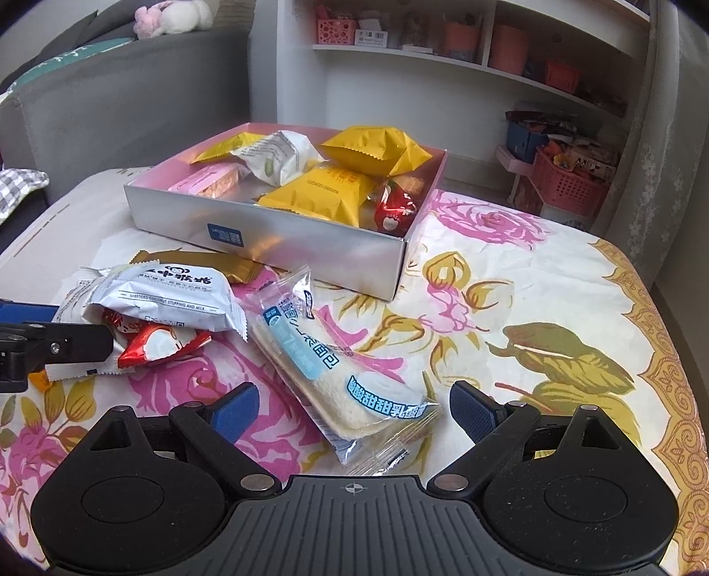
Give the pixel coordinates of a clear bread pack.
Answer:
(328, 368)

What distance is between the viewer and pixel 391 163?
9.06 inches

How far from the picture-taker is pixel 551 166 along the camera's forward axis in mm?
679

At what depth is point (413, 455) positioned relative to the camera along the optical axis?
140mm

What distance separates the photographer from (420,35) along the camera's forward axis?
0.720m

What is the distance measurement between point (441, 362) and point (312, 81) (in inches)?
37.13

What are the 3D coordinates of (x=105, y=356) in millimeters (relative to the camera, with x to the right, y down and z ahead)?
(-124, 25, 128)

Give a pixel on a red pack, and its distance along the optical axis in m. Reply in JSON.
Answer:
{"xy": [155, 341], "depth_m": 0.141}

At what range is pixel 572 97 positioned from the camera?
2.121 feet

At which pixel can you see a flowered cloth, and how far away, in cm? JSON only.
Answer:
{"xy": [510, 310], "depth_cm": 21.1}

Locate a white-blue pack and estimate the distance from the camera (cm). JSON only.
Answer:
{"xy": [173, 293], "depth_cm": 14.0}

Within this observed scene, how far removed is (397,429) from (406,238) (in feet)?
0.328

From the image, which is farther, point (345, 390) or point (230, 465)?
point (345, 390)

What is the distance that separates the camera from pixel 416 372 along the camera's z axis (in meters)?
0.174

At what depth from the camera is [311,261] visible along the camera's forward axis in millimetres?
206

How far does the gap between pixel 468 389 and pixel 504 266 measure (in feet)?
0.538

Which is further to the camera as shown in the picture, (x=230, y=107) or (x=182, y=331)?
(x=230, y=107)

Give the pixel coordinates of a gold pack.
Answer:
[200, 262]

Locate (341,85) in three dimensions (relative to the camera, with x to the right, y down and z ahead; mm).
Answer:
(-49, -747, 941)

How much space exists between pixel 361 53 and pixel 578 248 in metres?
0.971

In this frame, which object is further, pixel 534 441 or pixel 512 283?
pixel 512 283

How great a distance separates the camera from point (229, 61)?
731 mm
